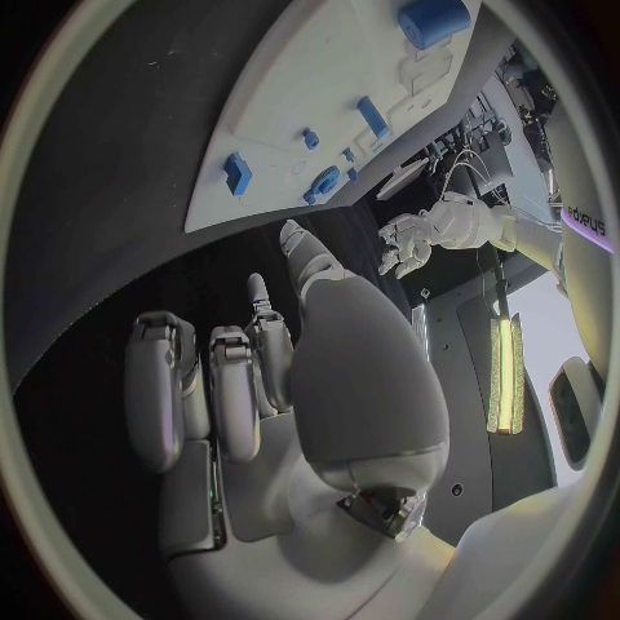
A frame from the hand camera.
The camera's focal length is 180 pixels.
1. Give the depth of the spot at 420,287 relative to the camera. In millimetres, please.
About 2375 millimetres
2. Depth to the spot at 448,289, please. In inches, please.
About 84.4 inches
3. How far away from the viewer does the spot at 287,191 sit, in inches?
About 10.3 inches
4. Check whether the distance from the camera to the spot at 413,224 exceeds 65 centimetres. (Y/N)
N
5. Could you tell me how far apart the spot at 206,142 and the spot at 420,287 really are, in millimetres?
About 2959 millimetres
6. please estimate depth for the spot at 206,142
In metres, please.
About 0.100 metres
